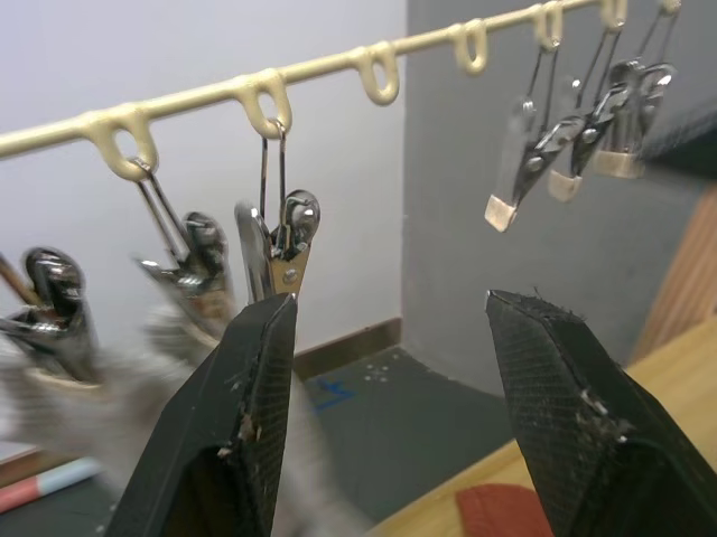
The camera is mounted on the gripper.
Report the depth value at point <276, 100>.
16.7 cm
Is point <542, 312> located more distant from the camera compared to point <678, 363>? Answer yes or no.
no
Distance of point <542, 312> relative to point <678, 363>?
36.8 cm
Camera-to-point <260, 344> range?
7.4 cm
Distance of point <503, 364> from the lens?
9.6 cm
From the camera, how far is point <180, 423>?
6.2 cm
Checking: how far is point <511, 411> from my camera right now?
9.1 cm
